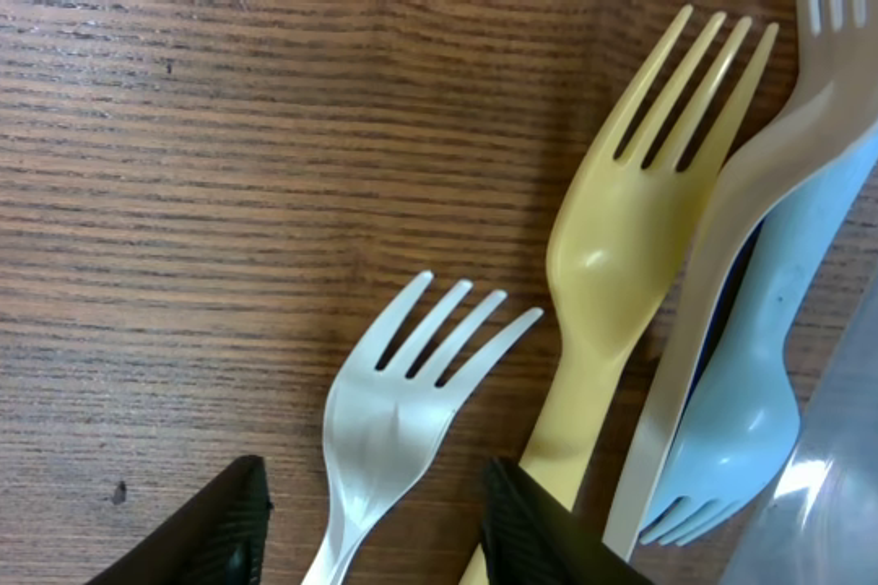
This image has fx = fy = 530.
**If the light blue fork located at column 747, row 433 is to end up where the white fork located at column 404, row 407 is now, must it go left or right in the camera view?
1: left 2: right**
1

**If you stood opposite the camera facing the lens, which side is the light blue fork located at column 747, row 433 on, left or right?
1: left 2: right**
1

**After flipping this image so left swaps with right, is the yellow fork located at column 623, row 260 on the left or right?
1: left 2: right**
1

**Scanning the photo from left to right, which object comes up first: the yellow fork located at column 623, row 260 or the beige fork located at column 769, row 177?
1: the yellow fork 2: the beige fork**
1

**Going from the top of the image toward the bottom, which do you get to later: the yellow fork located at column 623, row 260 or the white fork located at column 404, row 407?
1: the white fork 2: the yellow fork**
1

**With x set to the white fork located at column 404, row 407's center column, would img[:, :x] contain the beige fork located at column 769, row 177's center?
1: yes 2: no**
2

